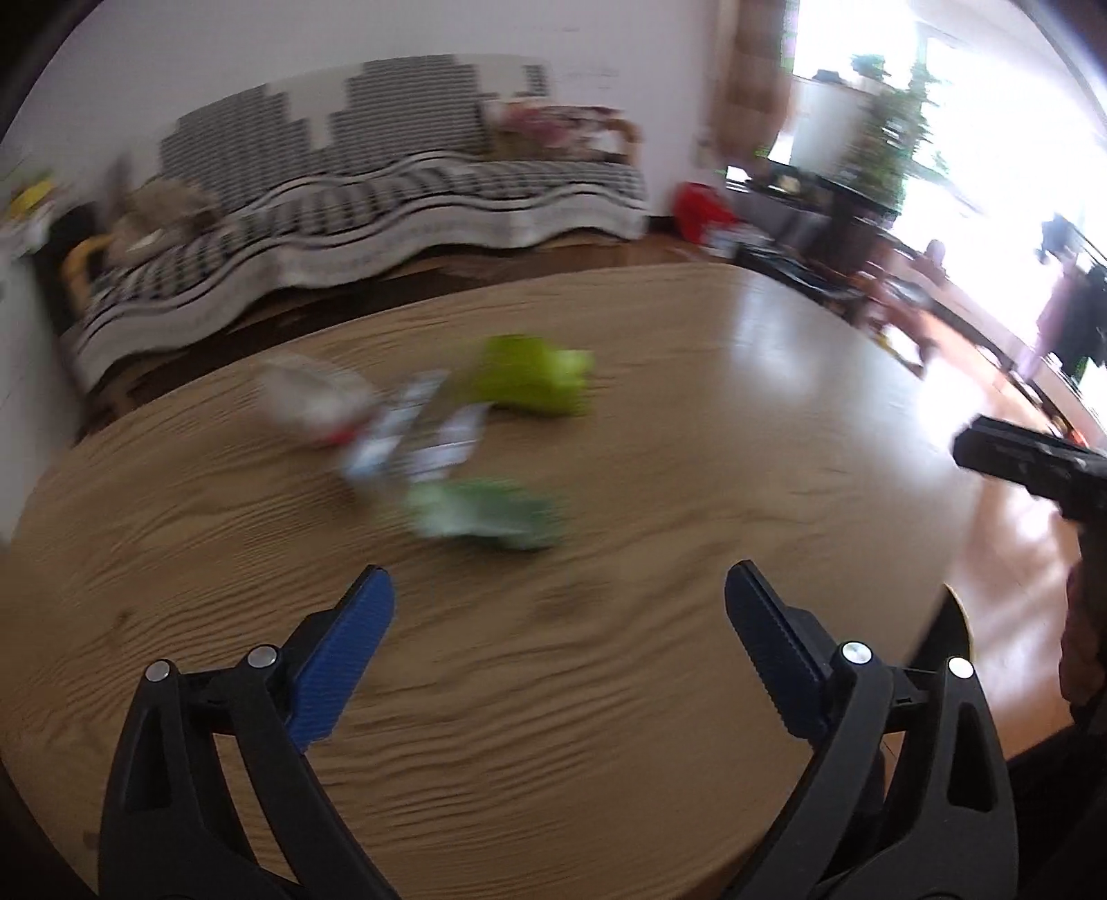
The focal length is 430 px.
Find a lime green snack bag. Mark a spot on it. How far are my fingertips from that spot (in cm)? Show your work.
Where the fingertips would meet: at (554, 560), depth ≈ 13.1 cm
Lime green snack bag: at (520, 373), depth ≈ 30.5 cm
Forward = object depth - fingertip depth = 30.5 - 13.1 = 17.4 cm
Right of the fingertips ≈ -2.5 cm
Down from the fingertips ≈ -9.0 cm
Distance = √(forward² + right² + down²) = √(17.4² + (-2.5)² + (-9.0)²) = 19.7 cm
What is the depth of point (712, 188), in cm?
210.2
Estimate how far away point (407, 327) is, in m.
0.412
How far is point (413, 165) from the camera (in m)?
1.141
